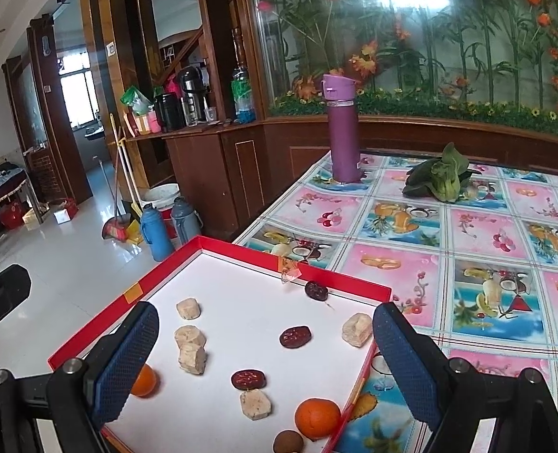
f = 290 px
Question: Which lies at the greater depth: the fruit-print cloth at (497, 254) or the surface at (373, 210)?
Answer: the surface at (373, 210)

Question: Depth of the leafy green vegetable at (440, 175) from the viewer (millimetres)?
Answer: about 439 mm

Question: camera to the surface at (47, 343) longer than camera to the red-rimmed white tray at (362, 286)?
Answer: yes

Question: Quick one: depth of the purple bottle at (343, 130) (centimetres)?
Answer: about 54.8 cm

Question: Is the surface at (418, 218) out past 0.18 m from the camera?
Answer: yes

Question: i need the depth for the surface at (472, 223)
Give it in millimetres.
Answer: about 403 mm

